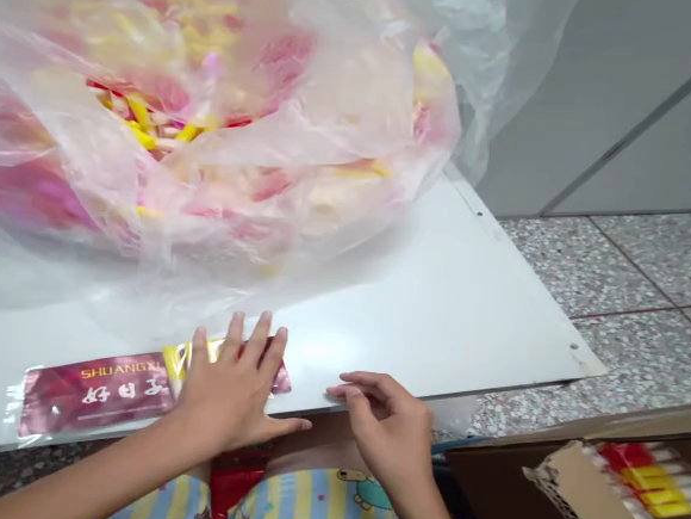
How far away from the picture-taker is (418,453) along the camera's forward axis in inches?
10.21

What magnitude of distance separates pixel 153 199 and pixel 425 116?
0.952 feet

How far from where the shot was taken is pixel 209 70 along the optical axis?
0.473m

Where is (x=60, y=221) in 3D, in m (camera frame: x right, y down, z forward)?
(-0.267, -0.050, 0.328)

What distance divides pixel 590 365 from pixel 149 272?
468 mm

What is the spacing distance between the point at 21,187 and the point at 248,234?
19.9cm

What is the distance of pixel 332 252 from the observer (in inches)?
15.30

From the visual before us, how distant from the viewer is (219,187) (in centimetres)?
35.1

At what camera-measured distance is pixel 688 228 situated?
6.694 ft

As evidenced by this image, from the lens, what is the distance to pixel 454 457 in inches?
20.23

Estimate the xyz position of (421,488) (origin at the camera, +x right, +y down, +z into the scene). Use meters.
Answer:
(0.055, 0.215, 0.246)

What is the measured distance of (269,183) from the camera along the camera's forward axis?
38.2cm

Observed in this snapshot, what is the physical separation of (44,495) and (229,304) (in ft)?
0.761

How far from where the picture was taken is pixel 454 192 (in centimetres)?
62.5

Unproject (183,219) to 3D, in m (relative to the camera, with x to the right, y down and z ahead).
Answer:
(-0.136, -0.045, 0.309)

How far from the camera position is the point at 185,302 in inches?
12.56

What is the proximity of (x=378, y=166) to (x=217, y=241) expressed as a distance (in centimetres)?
18.0
